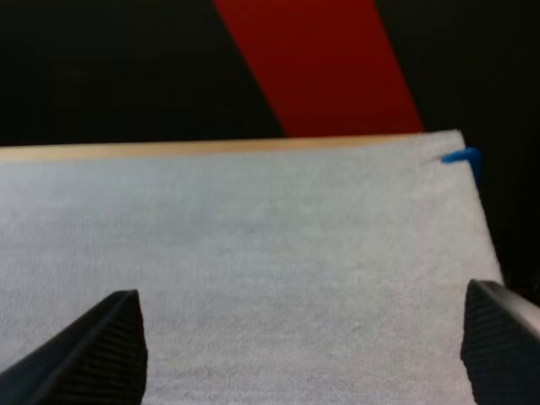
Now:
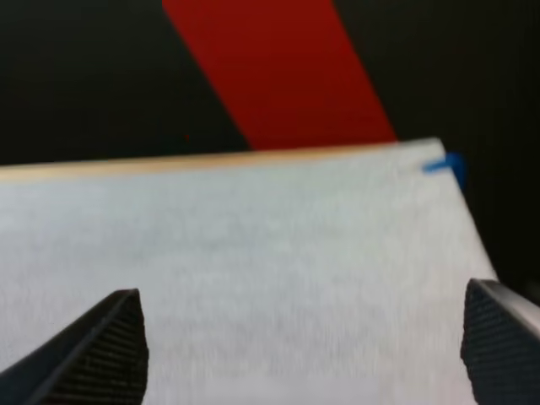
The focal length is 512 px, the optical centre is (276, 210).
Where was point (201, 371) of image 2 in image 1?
[243, 334]
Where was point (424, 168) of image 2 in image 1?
[444, 159]
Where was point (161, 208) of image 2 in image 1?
[204, 189]
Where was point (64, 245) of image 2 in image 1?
[121, 219]
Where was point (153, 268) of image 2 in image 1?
[199, 244]
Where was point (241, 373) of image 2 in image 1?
[276, 337]
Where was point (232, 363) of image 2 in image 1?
[269, 328]
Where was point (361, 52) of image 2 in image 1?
[391, 39]
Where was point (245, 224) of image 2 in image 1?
[279, 206]
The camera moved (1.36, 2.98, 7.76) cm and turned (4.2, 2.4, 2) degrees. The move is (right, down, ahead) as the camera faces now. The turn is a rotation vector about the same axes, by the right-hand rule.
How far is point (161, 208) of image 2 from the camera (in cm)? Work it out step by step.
In image 1: (204, 189)
Lens distortion: small
Without the rotation = (204, 189) rotated by (-4.2, -2.4, -2) degrees = (182, 229)
Shift in x = 182 - 161 = 21 px
Pixels from centre = 182 - 276 = -94 px
Depth = (focal length * move right - pixels from centre * move ahead) / shift = (512 * 1.36 - (-94) * 7.76) / 21 = (696.32 - (-729.44)) / 21 = 1425.76 / 21 = 67.9 cm
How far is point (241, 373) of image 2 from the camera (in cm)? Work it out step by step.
In image 1: (276, 337)
Lens distortion: small
Without the rotation = (276, 337) rotated by (-4.2, -2.4, -2) degrees = (260, 378)
Shift in x = 260 - 241 = 19 px
Pixels from centre = 260 - 276 = -16 px
Depth = (focal length * move right - pixels from centre * move ahead) / shift = (512 * 1.36 - (-16) * 7.76) / 19 = (696.32 - (-124.16)) / 19 = 820.48 / 19 = 43.2 cm
